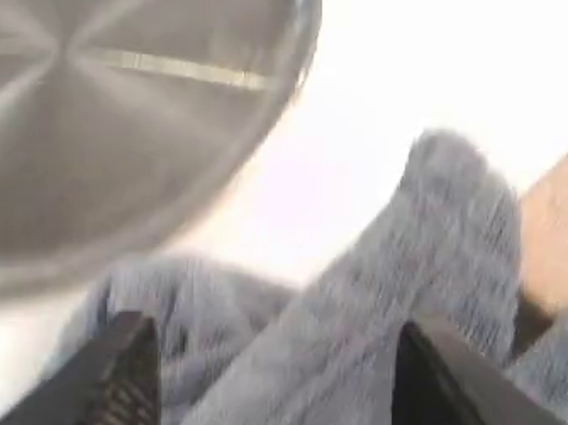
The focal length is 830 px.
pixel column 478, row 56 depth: 36 cm.
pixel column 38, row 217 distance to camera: 36 cm.
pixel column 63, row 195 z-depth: 36 cm.
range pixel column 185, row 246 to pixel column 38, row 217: 7 cm.
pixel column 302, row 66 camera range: 37 cm.
